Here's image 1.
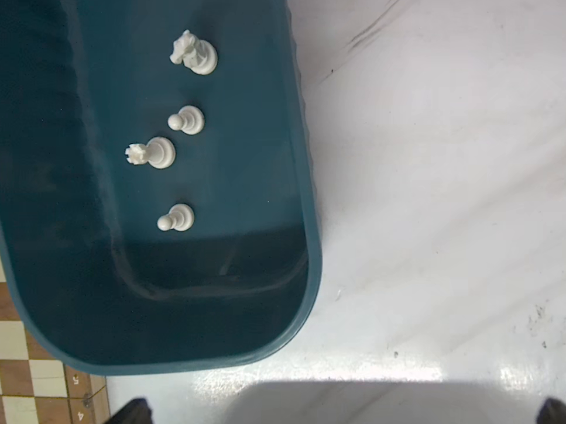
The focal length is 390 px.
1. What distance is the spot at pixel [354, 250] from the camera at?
I'd say 237 mm.
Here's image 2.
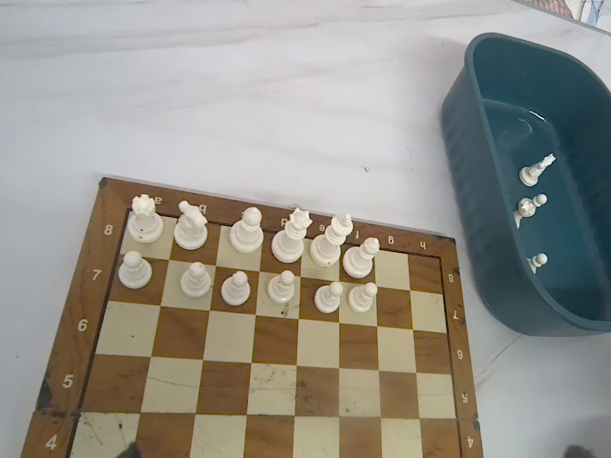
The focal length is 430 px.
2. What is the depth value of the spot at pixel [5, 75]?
Somewhere near 295 mm.
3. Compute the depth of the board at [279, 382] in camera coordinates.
240 mm, roughly.
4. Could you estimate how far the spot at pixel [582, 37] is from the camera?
Maybe 530 mm.
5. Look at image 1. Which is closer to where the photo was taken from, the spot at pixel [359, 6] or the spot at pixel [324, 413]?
Should be the spot at pixel [359, 6].
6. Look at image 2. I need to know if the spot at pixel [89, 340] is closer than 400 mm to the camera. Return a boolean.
True
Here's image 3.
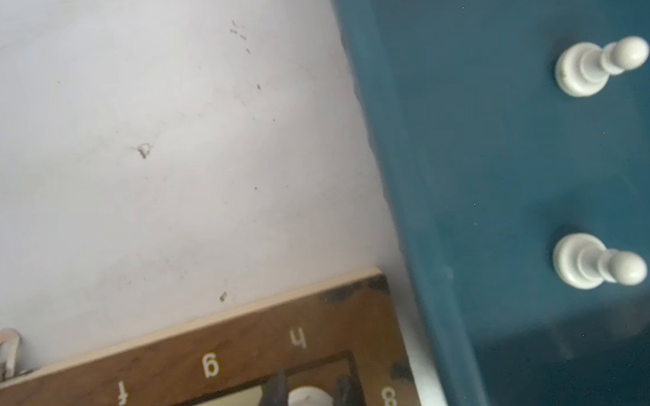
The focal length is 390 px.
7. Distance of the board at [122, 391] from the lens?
Close to 109 mm.
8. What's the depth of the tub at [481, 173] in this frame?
It's roughly 127 mm from the lens.
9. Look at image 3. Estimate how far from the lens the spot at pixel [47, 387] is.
I'd say 109 mm.
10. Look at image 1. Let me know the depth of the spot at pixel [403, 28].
It's 209 mm away.
